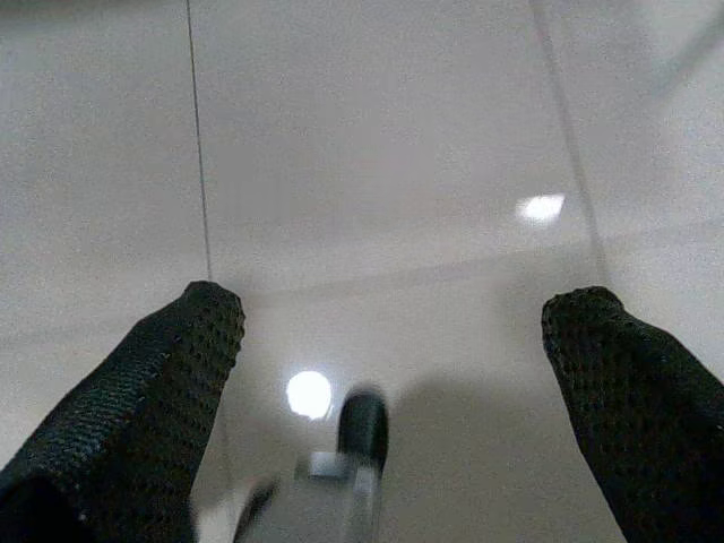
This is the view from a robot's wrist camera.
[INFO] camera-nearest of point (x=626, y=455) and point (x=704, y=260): point (x=626, y=455)
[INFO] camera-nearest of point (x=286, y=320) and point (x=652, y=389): point (x=652, y=389)
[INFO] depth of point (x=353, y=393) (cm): 61.7
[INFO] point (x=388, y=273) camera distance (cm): 64.6
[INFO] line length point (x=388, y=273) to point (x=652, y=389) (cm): 58.0
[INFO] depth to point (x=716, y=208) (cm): 61.6
